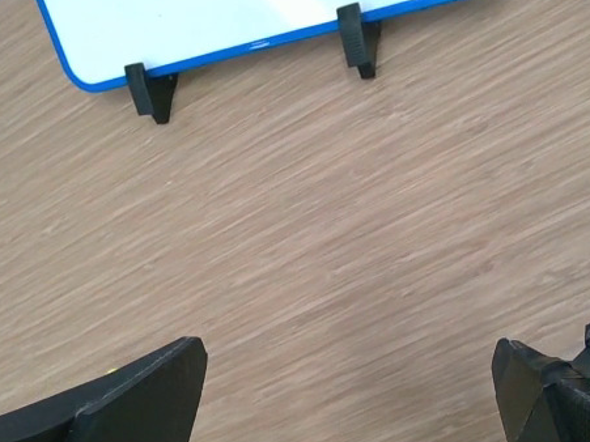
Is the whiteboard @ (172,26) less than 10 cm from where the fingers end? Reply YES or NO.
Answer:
NO
